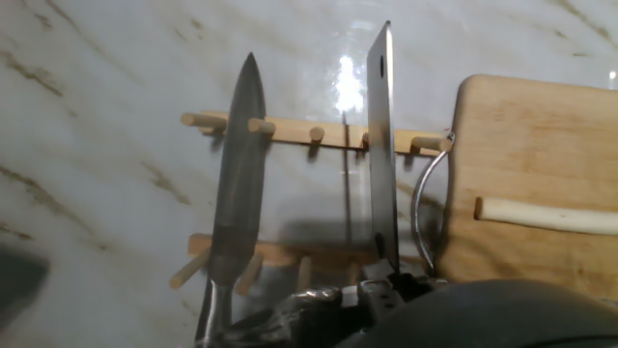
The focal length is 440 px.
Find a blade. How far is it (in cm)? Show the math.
Pixel: (241, 179)
Endpoints: (228, 285), (256, 63)
Apparent size = √((256 − 228)² + (285 − 63)²) = 224 px
Actual size ≈ 18.9 cm
Distance = focal length × actual size / apparent size = 440 × 18.9 / 224 = 37.1 cm
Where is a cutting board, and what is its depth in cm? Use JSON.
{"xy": [535, 154], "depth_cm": 37.6}
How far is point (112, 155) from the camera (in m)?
0.401
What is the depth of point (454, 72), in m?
0.390
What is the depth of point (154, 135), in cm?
39.9
